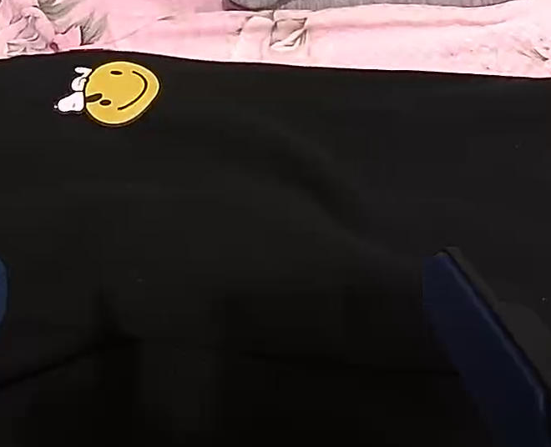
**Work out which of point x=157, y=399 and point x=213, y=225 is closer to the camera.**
Point x=157, y=399

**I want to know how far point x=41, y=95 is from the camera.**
24.4 cm

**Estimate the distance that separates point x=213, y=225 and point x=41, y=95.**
13.0 cm

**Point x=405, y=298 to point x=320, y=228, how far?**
4.3 cm

